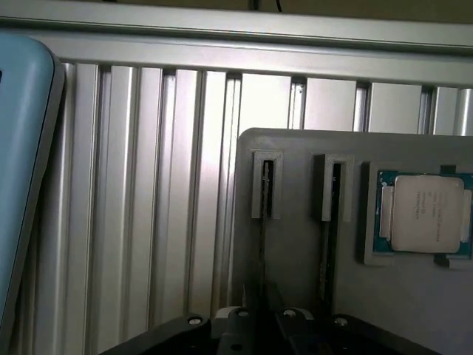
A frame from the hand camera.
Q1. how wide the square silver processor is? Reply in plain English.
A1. It's about 4.0 cm across.

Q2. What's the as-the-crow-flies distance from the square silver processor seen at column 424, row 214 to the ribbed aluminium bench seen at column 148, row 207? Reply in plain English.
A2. Somewhere around 16.0 cm.

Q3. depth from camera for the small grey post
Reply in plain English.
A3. About 15.4 cm.

